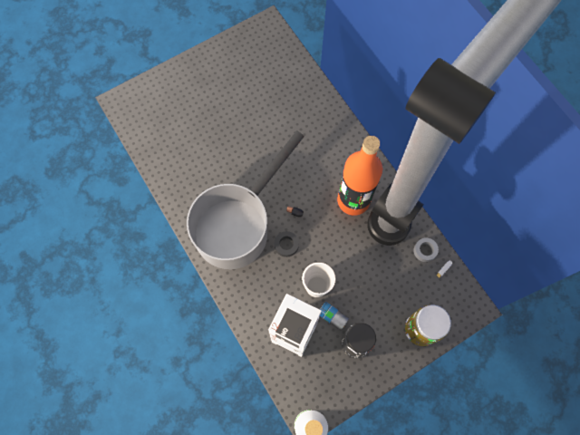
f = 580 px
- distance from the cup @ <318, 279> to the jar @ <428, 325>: 0.9 feet
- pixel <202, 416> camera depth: 6.2 feet
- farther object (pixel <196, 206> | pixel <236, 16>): pixel <236, 16>
